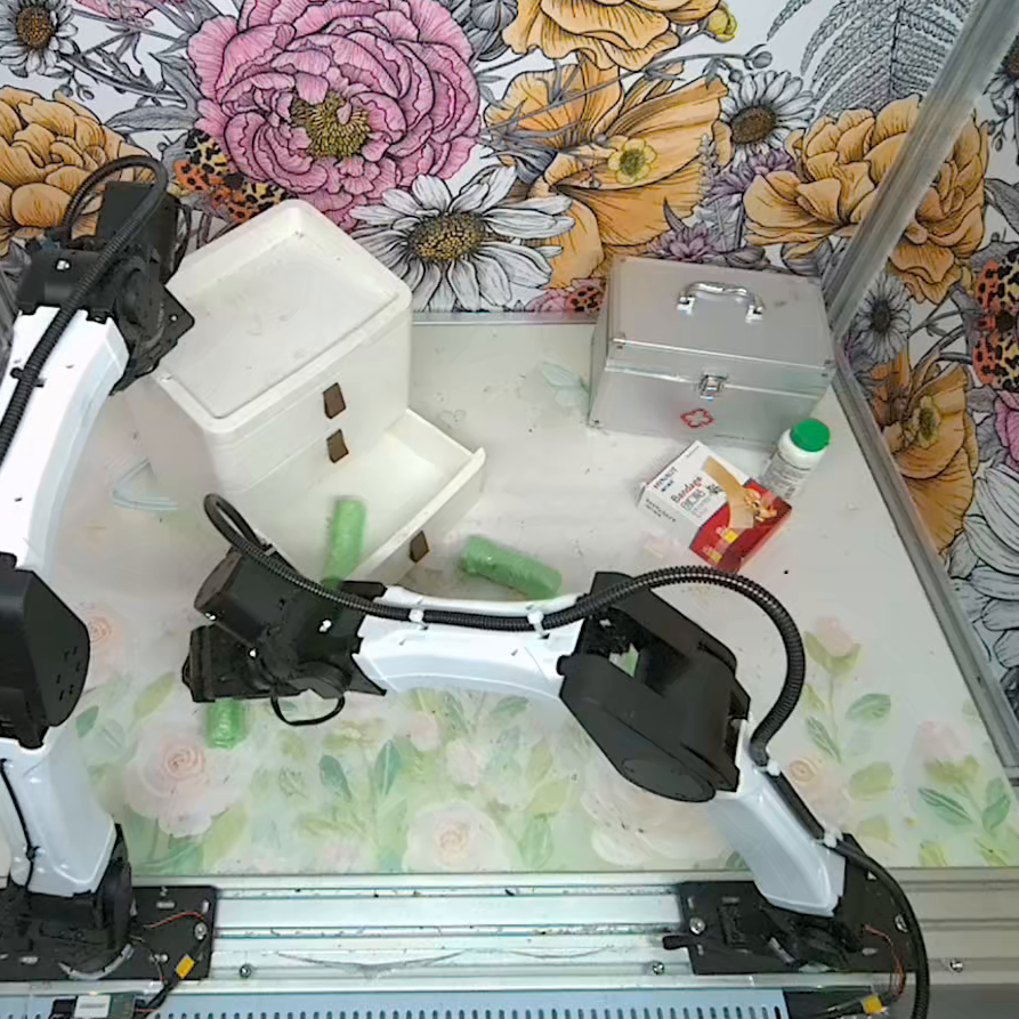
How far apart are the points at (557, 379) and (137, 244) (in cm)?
66.9
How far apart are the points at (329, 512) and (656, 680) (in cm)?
51.1
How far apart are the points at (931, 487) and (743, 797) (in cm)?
69.7
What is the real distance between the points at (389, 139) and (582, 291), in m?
0.384
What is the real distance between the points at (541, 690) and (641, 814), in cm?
36.7
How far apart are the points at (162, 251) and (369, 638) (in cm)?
33.9
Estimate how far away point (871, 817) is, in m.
0.831
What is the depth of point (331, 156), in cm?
107.4
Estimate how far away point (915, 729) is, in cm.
87.2
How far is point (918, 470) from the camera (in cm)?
109.4
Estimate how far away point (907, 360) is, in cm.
111.6
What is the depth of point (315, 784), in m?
0.838
